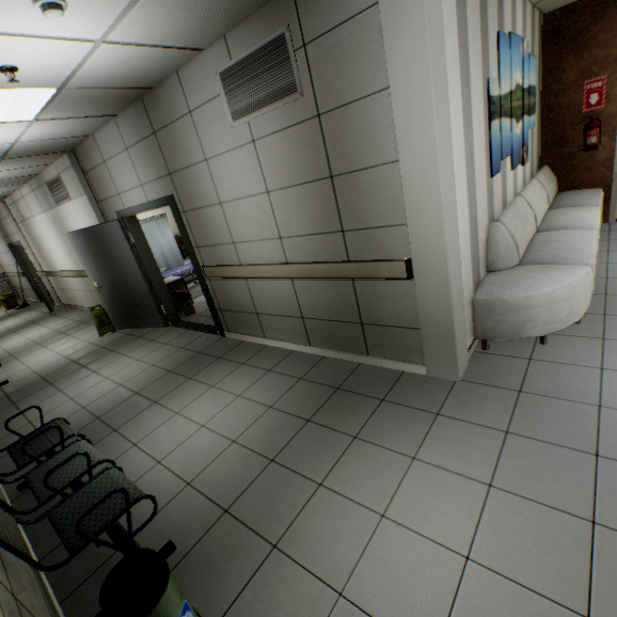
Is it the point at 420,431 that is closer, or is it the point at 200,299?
the point at 420,431

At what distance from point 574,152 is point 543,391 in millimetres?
5102

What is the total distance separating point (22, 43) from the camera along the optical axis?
90.1 inches

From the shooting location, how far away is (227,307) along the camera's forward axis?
498 centimetres

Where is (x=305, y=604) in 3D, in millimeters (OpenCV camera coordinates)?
(-16, 1580, 1806)

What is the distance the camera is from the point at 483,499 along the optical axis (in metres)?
2.10

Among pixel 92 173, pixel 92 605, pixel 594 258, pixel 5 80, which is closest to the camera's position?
pixel 92 605

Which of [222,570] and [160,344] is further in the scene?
[160,344]

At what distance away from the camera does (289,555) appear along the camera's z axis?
206 cm

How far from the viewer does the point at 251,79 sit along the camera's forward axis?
306 cm

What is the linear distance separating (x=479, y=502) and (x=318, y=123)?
3.00 m

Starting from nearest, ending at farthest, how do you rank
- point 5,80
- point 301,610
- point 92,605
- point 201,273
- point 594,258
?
point 301,610, point 92,605, point 5,80, point 594,258, point 201,273

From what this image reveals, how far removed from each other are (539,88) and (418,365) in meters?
5.39

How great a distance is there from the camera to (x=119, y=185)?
531 centimetres

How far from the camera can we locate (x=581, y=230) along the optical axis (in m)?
4.18

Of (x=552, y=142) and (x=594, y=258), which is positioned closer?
(x=594, y=258)

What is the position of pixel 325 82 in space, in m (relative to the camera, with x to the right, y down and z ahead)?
(0.13, -1.77, 2.69)

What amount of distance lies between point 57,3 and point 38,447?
322cm

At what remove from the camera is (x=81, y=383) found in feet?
16.6

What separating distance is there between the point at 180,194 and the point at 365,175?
2718mm

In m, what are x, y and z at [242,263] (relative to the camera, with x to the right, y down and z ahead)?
(-0.83, -0.57, 4.31)

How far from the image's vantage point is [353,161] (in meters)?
2.84

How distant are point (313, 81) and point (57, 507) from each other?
11.8 ft
